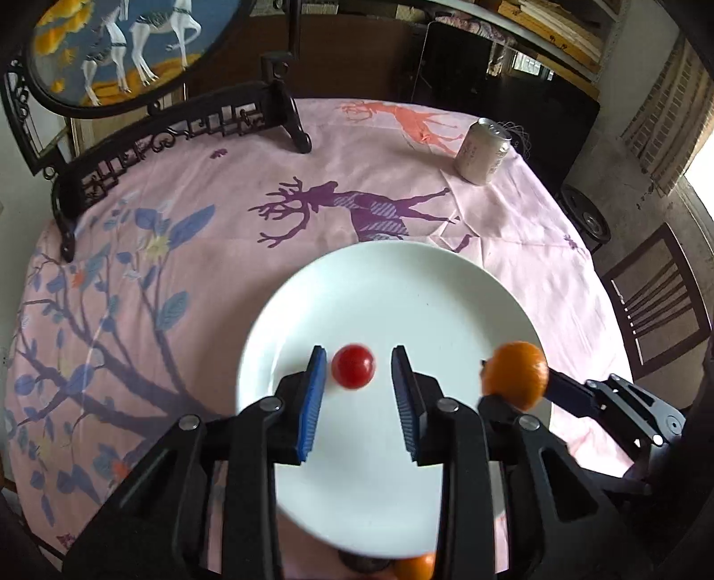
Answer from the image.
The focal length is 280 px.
Give the depth of pixel column 325, row 510 relative to the camera. Use m. Round it. Digits only. -> 0.14
What's nearer the camera in this picture, pixel column 393, row 250 or pixel column 247, row 101? -> pixel column 393, row 250
Measure how much further back pixel column 203, row 84 is relative to pixel column 286, row 252. Use m. Round it. Digits only. -> 0.44
Estimate the distance from the camera to pixel column 371, row 113. Use m. Round it. Digits only. -> 0.43
Please tell me the depth of pixel column 440, row 411 as seen from the camera. Use m. Round it. Digits only. -> 0.07
How far is pixel column 325, row 510 away from pixel column 286, row 252 (m)? Round it. Digits only. -> 0.22
